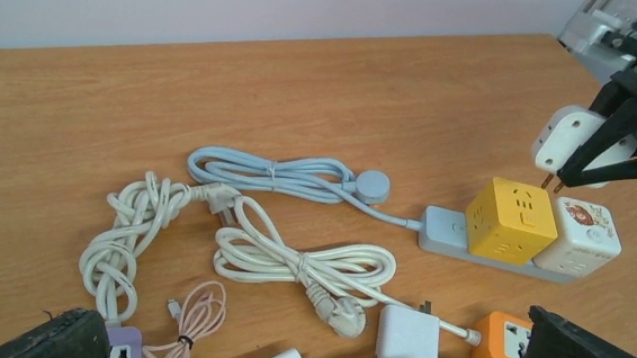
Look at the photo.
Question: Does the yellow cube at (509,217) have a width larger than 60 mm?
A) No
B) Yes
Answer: B) Yes

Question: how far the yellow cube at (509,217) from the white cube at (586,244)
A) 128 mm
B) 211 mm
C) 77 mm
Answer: C) 77 mm

